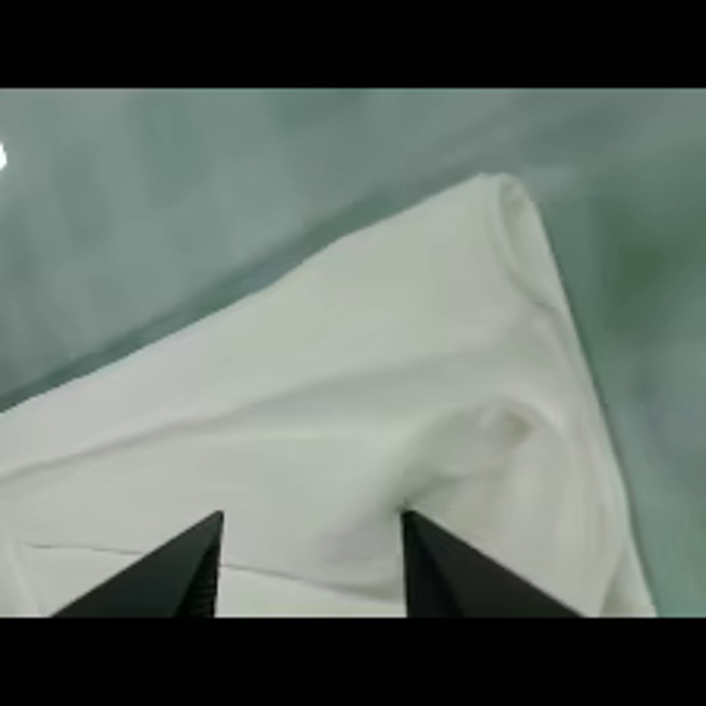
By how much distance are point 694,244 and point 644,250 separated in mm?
11

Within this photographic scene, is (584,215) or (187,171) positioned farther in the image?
(187,171)

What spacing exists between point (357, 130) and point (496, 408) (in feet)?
0.299

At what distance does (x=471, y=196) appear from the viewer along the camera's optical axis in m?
0.193

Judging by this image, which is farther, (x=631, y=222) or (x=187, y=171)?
(x=187, y=171)

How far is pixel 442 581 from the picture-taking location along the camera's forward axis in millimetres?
157

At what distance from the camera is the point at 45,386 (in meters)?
0.429

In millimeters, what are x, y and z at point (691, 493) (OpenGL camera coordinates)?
(92, -24, -173)

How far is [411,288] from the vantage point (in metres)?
0.216

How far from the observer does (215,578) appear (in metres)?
0.184

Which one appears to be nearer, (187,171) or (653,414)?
(653,414)

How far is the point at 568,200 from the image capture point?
175 mm

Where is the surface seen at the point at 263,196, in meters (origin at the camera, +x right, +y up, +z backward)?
(-0.015, 0.068, -0.251)

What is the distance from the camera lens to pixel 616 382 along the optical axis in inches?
7.07

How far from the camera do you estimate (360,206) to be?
0.726 feet

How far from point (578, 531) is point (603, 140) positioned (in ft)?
0.329

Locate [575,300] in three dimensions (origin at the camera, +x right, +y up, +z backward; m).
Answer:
(0.067, 0.023, -0.181)

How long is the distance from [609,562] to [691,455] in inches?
1.51

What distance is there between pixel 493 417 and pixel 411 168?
7.5 centimetres

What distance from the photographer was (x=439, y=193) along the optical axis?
200 mm

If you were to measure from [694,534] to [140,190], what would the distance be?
0.787 feet
